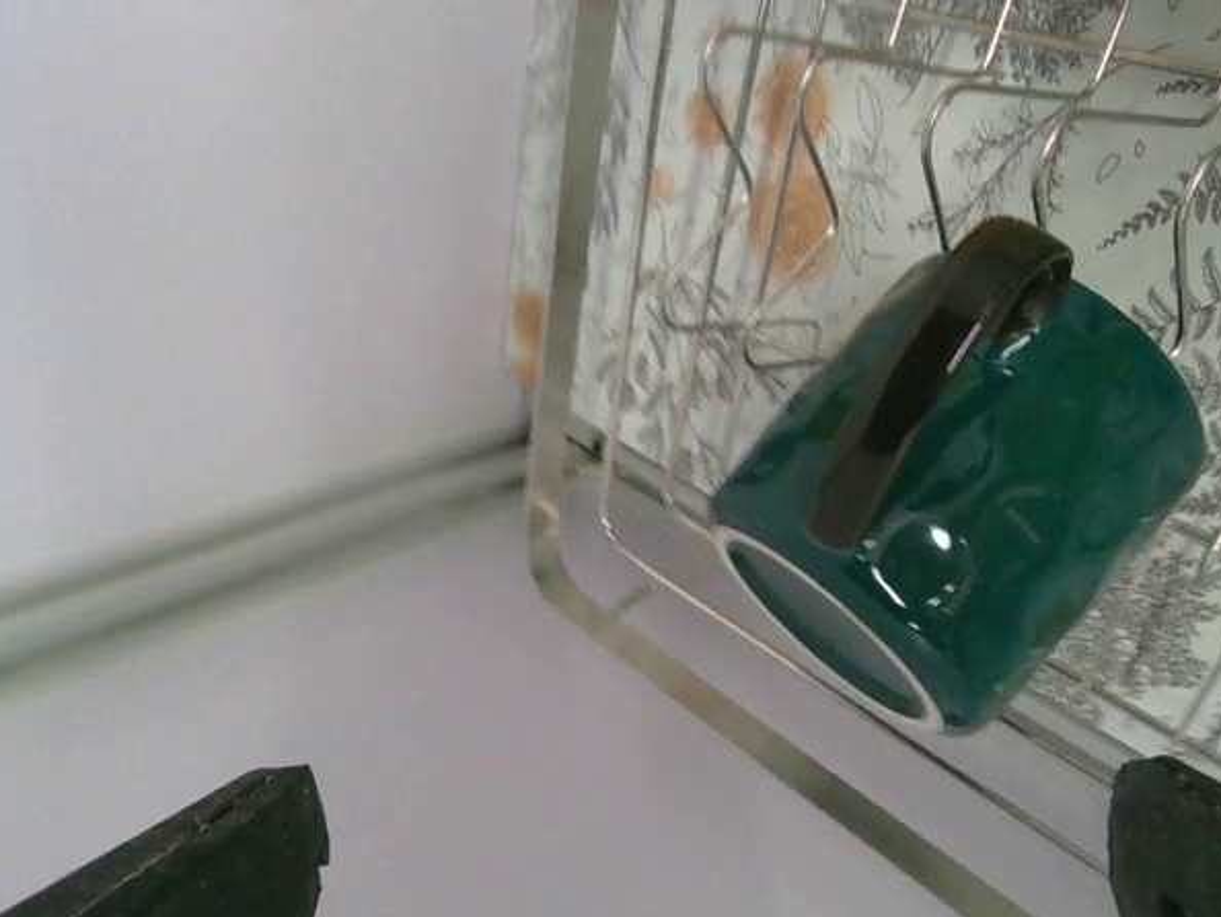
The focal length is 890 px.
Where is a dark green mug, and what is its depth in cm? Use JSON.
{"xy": [958, 504], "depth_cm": 17.7}
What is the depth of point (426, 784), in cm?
30.7
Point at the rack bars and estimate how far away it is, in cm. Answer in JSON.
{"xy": [808, 763], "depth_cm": 33.7}
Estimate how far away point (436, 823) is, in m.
0.29
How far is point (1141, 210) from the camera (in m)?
0.25
